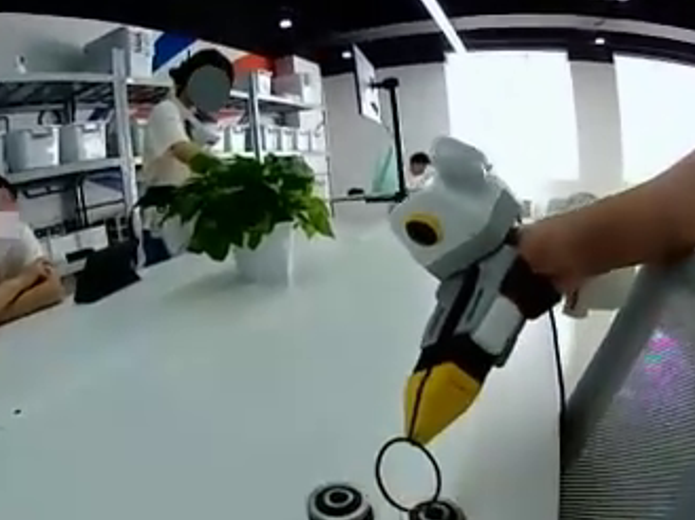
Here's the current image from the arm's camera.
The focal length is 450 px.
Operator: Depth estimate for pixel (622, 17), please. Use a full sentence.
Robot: The camera sees pixel (622, 17) at a depth of 391.7 cm.
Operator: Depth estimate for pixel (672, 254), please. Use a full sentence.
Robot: The camera sees pixel (672, 254) at a depth of 30.2 cm.
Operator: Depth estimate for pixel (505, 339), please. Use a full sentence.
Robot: The camera sees pixel (505, 339) at a depth of 24.9 cm.
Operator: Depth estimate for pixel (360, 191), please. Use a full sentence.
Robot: The camera sees pixel (360, 191) at a depth of 244.8 cm.
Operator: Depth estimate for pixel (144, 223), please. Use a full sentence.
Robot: The camera sees pixel (144, 223) at a depth of 162.8 cm.
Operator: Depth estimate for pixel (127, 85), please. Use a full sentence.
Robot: The camera sees pixel (127, 85) at a depth of 252.6 cm.
